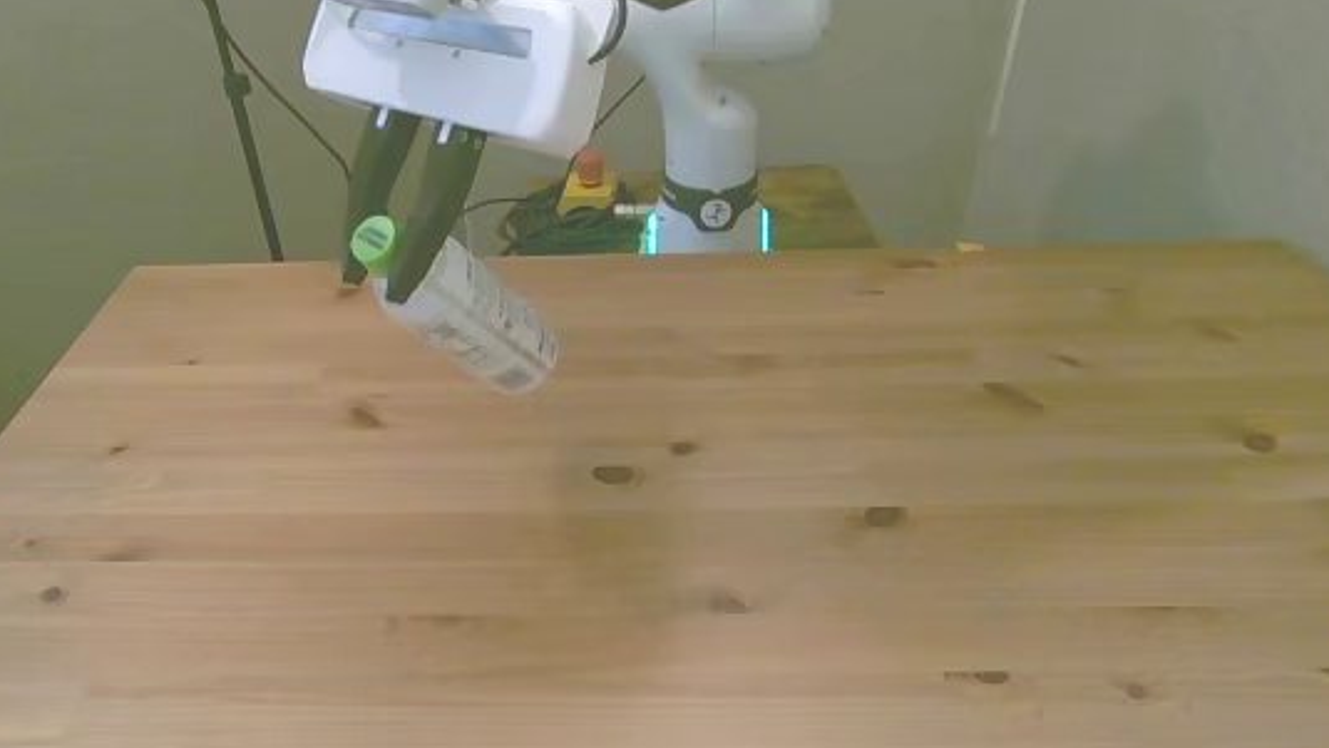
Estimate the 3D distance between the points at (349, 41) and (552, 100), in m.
0.16
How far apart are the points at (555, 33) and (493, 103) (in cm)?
4.7
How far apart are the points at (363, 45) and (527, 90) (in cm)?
12.7
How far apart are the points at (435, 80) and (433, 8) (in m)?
0.04
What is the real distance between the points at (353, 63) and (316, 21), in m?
0.04
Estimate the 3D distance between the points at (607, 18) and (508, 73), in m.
0.06
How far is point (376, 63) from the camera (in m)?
0.55
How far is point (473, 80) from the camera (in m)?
0.50
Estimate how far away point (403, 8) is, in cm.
54.4
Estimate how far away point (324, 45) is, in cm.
57.2
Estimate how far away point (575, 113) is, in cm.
48.5
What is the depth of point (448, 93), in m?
0.51
